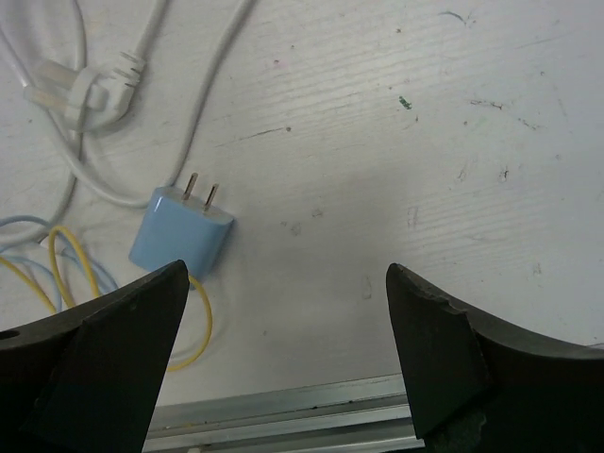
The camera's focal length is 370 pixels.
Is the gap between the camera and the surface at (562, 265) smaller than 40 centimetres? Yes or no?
Yes
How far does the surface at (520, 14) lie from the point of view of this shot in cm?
17.4 centimetres
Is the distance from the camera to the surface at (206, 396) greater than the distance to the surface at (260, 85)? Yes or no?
Yes
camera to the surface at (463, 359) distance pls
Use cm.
8.1 centimetres
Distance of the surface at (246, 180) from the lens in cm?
20.8 centimetres
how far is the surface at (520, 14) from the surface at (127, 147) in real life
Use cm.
21.5 centimetres
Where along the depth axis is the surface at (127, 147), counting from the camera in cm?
21.1 centimetres
